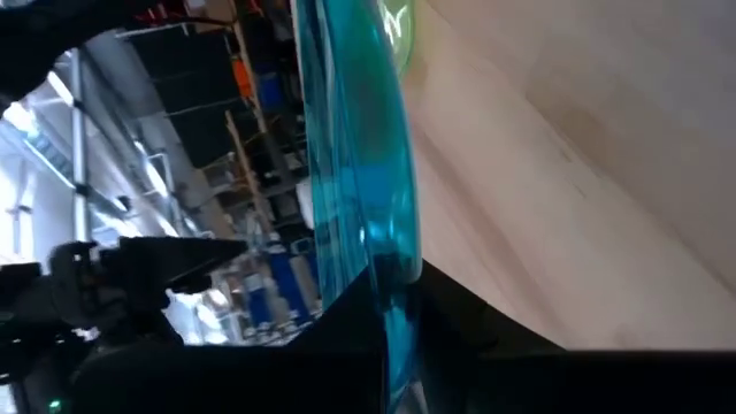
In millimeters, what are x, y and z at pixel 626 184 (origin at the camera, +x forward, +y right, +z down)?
(188, 130, -13)

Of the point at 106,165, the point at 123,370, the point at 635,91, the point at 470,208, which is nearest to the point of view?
the point at 123,370

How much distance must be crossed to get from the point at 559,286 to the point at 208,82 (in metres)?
3.825

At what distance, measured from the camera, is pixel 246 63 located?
110.09 inches

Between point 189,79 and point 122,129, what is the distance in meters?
1.157

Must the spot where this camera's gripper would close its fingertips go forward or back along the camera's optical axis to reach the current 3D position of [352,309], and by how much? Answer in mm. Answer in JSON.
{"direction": "back", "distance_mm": 39}

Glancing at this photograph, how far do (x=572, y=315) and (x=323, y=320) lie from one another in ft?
0.804

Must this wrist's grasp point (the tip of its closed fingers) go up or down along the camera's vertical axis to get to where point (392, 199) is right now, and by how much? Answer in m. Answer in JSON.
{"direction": "up", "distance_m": 0.022}

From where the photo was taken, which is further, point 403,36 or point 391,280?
point 403,36

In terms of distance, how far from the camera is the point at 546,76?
0.211 meters

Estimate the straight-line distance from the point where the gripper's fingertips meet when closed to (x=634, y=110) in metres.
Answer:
0.145

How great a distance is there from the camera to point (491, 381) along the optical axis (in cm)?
5.3

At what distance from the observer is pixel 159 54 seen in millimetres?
3261

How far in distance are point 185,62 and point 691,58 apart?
3.894 metres

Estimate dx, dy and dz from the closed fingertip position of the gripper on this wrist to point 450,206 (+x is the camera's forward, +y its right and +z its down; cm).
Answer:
(25.6, 6.7, -2.4)

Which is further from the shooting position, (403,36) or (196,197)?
(196,197)

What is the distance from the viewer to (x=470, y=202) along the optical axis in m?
0.330

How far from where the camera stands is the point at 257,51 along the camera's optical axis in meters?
3.045

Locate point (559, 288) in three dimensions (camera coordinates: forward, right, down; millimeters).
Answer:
(259, 132, 54)

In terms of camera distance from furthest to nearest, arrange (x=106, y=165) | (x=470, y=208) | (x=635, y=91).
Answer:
(x=106, y=165) → (x=470, y=208) → (x=635, y=91)

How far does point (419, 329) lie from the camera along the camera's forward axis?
89mm

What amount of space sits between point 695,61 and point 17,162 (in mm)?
4457

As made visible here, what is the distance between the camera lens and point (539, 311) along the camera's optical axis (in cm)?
28.8

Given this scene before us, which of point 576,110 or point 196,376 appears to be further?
point 576,110

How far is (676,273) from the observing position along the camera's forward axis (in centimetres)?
17.8

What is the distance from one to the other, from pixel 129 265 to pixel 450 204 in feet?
0.930

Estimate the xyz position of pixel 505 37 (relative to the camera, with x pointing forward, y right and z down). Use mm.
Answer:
(230, 83, -108)
